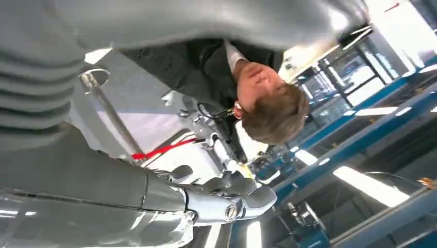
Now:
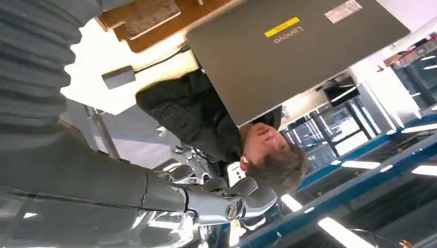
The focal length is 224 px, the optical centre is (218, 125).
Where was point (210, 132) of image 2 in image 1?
[199, 73]
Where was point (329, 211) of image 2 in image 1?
[344, 160]
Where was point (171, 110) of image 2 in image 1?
[151, 49]
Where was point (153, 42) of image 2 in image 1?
out of view
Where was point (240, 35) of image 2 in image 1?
out of view
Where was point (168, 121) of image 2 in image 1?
[149, 62]
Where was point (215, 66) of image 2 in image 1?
out of view
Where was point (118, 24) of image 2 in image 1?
out of view
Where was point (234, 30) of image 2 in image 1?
out of view
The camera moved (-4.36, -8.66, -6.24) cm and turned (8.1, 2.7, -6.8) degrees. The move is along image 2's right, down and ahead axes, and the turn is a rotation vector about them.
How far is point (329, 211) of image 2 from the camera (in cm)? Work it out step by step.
In image 1: (344, 160)
Lens distortion: small
Without the rotation = (344, 160) rotated by (-8.1, -2.7, 6.8) degrees = (328, 207)
Parallax in y = 207 - 211 = -4 px, too small to triangulate
Depth ≈ 352.2 cm
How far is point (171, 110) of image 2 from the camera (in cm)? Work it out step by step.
In image 1: (151, 49)
Lens distortion: small
Without the rotation = (151, 49) rotated by (-8.1, -2.7, 6.8) degrees = (150, 74)
Parallax in y = 74 - 110 = -36 px
Pixels from centre = 74 - 125 = -51 px
Depth = (focal length × move down - pixels from centre × move ahead) / parallax = (224 × (-8.66) - (-51) × (-6.24)) / (-36) = (-1939.84 - 318.24) / (-36) = -2258.08 / (-36) = 62.7 cm
